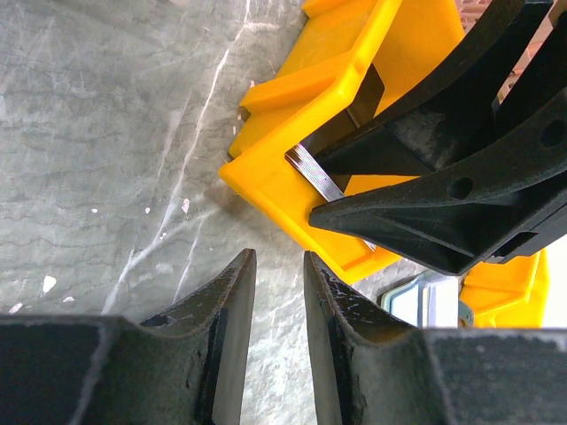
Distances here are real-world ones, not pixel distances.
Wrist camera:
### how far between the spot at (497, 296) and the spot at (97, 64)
approximately 48.1 cm

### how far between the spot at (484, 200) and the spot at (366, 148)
approximately 7.8 cm

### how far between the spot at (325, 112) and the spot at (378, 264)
approximately 10.9 cm

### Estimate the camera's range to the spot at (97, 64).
approximately 14.5 cm

